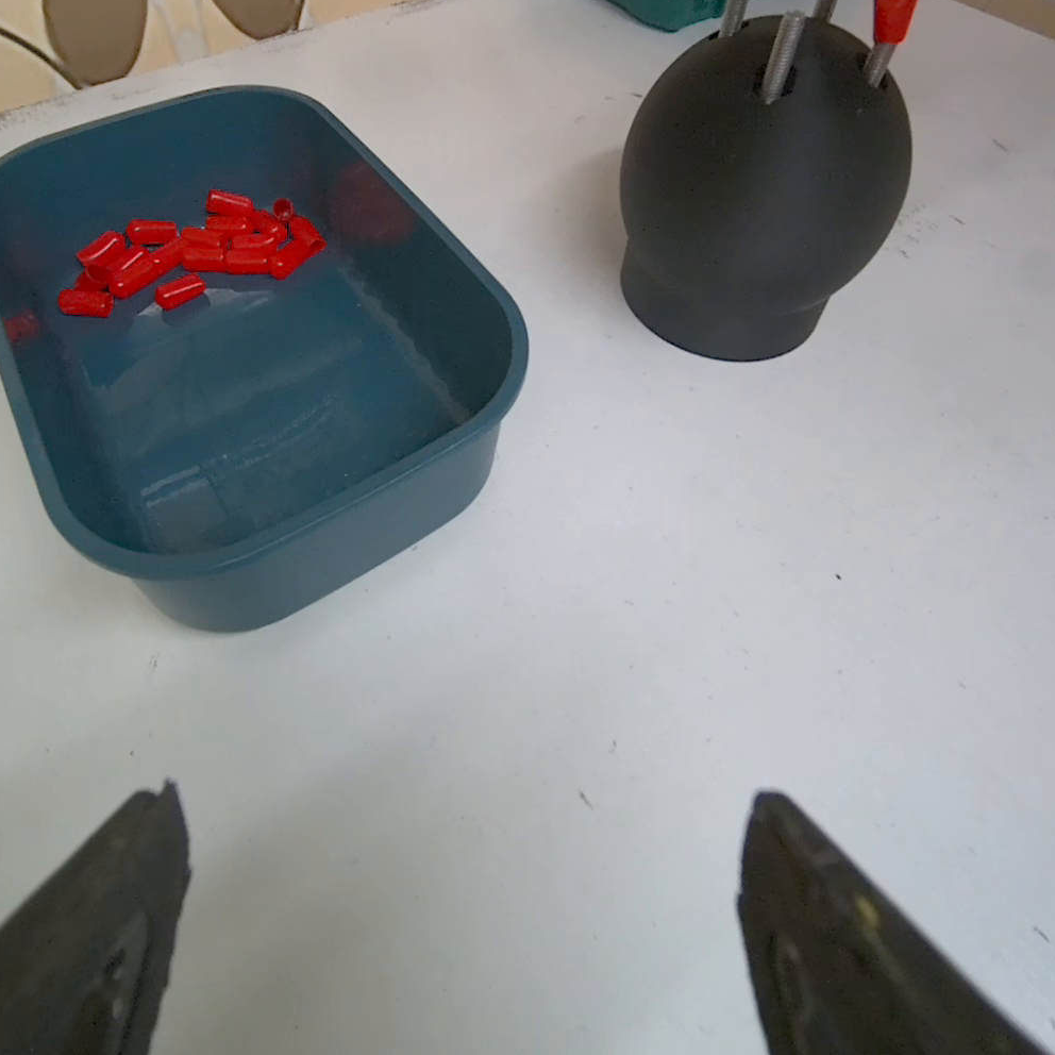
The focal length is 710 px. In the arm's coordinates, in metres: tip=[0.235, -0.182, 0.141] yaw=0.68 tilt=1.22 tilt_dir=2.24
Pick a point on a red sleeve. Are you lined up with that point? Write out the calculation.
Red sleeve: at (894, 14)
Going straight down, the gripper lands at: (451, 979)
Offset right in the picture ≈ 0.163 m
Offset up in the picture ≈ 0.259 m
Picture right, in the arm's axes = (cos(yaw), sin(yaw)) = (cos(0.68), sin(0.68)) = (0.778, 0.629)
Picture up, in the arm's axes = (-sin(yaw), cos(yaw)) = (-0.629, 0.778)
Move = offset right × picture right + offset up × picture up = 0.163 × (0.778, 0.629) + 0.259 × (-0.629, 0.778) = (-0.036, 0.304) m
Goal = tip + move = (0.235, -0.182) + (-0.036, 0.304) = (0.199, 0.122) m
Length of the move = √((-0.036)² + 0.304²) = 0.306 m
Lined up (within 0.02 m)? 0.306 ≥ 0.02, so no
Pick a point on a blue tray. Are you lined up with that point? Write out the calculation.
Blue tray: at (328, 551)
Going straight down, the gripper lands at: (451, 979)
Offset right in the picture ≈ -0.041 m
Offset up in the picture ≈ 0.100 m
Picture right, in the arm's axes = (cos(yaw), sin(yaw)) = (cos(0.68), sin(0.68)) = (0.778, 0.629)
Picture up, in the arm's axes = (-sin(yaw), cos(yaw)) = (-0.629, 0.778)
Move = offset right × picture right + offset up × picture up = -0.041 × (0.778, 0.629) + 0.100 × (-0.629, 0.778) = (-0.095, 0.052) m
Goal = tip + move = (0.235, -0.182) + (-0.095, 0.052) = (0.140, -0.130) m
Length of the move = √((-0.095)² + 0.052²) = 0.108 m
Lined up (within 0.02 m)? 0.108 ≥ 0.02, so no
